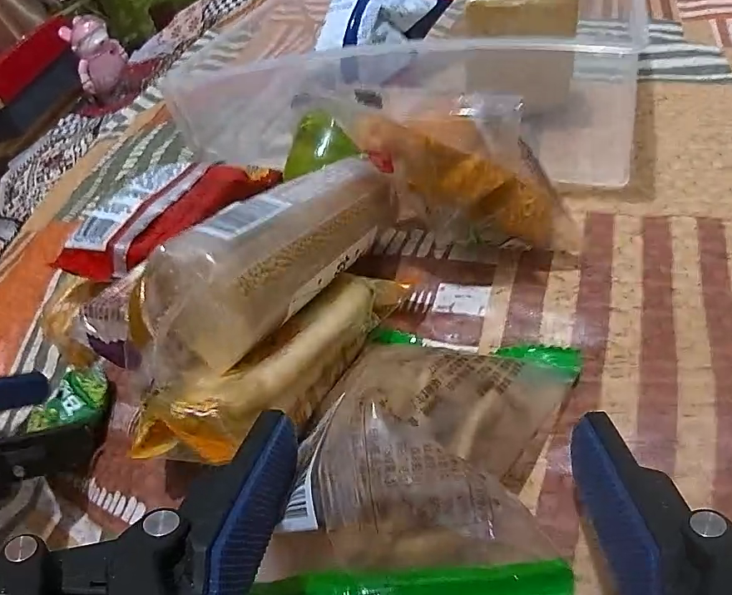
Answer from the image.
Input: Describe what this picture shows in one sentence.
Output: Gripper fingers reach toward a pile of packaged snacks lying on a patterned cloth, with a clear plastic container behind them.
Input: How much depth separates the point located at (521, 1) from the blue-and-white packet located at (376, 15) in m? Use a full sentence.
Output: The blue-and-white packet located at (376, 15) is farther from the camera than the point located at (521, 1) by 0.082 m.
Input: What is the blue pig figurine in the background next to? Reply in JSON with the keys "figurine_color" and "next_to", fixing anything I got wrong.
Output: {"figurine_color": "pink, not blue", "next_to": "a red and dark box-like object"}
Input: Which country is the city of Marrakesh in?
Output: Morocco
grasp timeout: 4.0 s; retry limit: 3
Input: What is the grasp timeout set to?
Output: The grasp timeout is set to 4.0 s.
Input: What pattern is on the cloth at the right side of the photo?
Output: Reddish-brown and tan stripes
